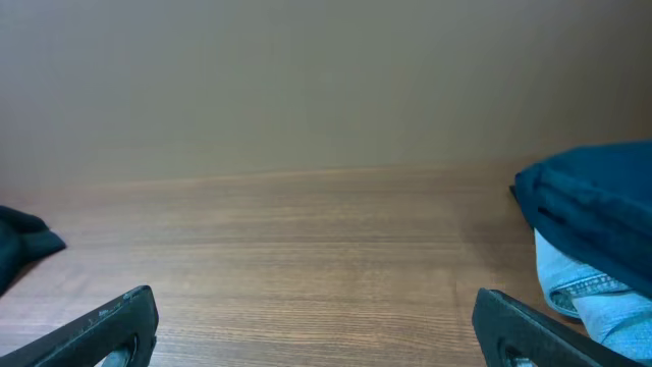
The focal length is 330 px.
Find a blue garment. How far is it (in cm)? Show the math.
Position in the image: (585, 294)
Edges: (580, 318), (606, 274)
Span in pixels = sqrt((606 - 580)**2 + (318 - 274)**2) = 51 px
Real span ~ 4.0 cm
Depth = focal length * real span / span in pixels = 330 * 4.0 / 51 = 25.9 cm
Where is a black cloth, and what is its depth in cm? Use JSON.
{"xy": [28, 240], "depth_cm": 48.6}
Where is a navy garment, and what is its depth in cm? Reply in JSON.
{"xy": [585, 189], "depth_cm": 28.3}
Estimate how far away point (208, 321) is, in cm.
33.4
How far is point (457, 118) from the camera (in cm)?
56.2
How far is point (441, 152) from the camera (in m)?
0.59
